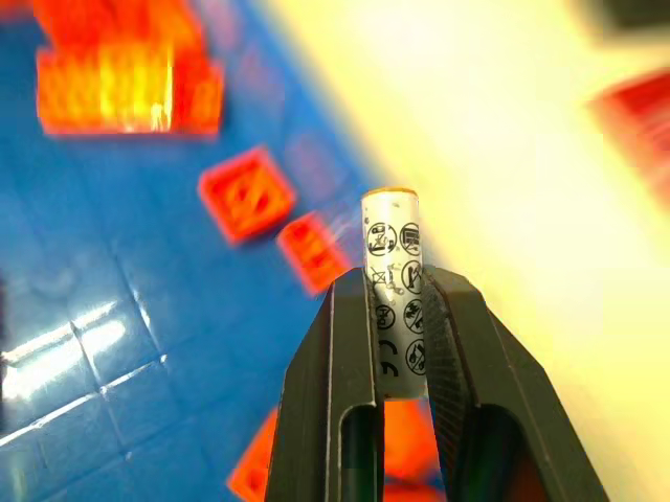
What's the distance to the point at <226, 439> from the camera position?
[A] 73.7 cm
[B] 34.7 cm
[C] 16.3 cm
[C] 16.3 cm
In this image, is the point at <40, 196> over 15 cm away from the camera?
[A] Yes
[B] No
[A] Yes
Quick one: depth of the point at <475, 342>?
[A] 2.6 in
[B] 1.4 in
[A] 2.6 in
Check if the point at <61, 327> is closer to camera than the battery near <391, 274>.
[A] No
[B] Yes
[A] No
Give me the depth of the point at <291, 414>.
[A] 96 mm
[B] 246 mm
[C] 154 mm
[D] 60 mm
[D] 60 mm
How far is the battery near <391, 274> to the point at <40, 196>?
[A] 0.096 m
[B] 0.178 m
[B] 0.178 m
